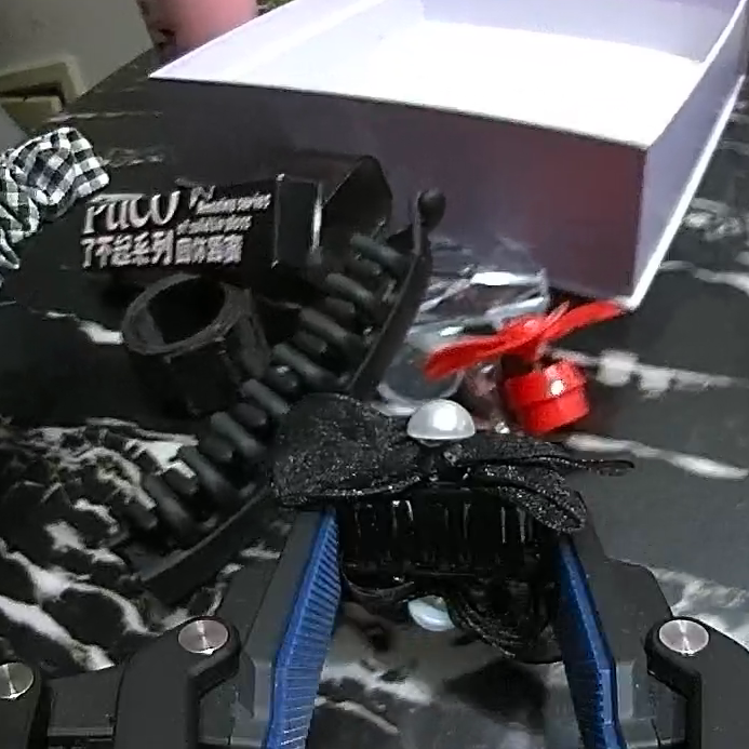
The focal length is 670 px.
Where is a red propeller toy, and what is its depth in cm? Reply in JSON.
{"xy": [544, 392], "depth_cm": 16.4}
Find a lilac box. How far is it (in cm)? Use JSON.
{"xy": [544, 65], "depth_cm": 35.2}
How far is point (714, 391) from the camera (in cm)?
18.1
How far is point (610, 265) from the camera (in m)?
0.20
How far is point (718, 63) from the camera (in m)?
0.24
